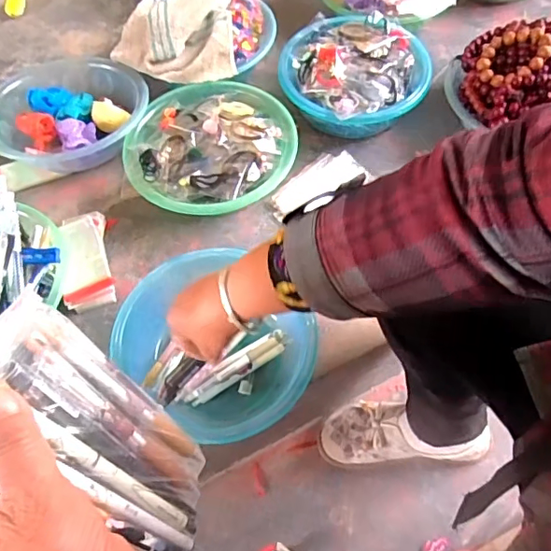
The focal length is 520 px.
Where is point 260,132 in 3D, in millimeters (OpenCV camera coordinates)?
(-22, -201, 727)

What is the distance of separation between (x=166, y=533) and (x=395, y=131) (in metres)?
0.674

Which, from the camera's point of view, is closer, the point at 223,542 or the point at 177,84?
the point at 223,542

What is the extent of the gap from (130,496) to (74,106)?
27.77 inches

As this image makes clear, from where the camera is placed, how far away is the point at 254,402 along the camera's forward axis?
24.13 inches

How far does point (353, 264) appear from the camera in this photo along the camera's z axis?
1.190ft

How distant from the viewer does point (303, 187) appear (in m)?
0.748

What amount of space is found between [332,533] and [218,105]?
0.618 m

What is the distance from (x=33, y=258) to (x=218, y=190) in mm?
242

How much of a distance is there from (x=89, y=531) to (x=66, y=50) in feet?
3.142

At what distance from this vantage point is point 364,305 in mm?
388

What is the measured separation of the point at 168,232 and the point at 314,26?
0.400 metres

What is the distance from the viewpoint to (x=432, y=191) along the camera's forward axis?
0.326 m

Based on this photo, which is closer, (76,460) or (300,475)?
(76,460)

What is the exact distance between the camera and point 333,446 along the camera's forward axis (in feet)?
2.391

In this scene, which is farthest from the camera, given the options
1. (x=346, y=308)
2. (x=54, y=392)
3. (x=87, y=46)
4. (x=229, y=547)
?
(x=87, y=46)

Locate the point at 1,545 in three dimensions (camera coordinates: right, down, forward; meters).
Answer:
(-0.106, 0.105, 0.203)

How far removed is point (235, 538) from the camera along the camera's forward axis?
0.710 m

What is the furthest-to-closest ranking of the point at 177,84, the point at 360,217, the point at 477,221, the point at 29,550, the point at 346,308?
the point at 177,84 → the point at 346,308 → the point at 360,217 → the point at 477,221 → the point at 29,550

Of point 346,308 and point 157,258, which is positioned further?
point 157,258

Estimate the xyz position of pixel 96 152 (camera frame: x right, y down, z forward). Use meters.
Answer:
(-0.251, -0.173, 0.728)

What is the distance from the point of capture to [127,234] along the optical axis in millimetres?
738

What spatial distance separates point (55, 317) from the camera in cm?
29.6
